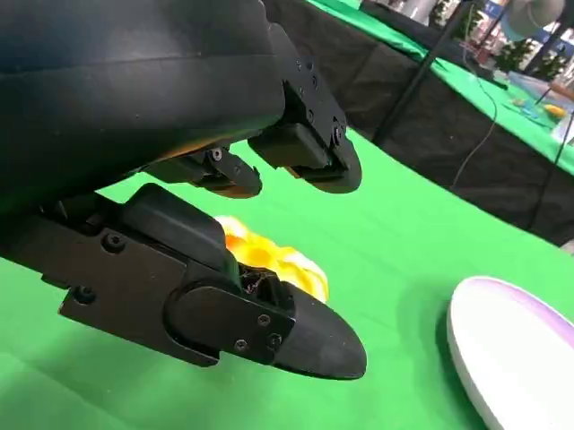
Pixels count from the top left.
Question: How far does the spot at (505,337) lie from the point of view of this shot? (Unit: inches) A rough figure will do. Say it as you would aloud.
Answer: thirteen inches

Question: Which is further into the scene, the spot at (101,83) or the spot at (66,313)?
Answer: the spot at (66,313)

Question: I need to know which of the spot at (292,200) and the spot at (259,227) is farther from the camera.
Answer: the spot at (292,200)

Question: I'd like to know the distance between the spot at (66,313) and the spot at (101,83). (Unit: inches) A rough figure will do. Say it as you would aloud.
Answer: two inches

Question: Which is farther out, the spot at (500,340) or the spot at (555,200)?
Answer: the spot at (555,200)

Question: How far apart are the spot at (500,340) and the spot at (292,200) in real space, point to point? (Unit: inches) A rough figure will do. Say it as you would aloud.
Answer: nine inches

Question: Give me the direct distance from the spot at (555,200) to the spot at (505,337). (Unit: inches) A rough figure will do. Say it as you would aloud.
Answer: thirty-two inches

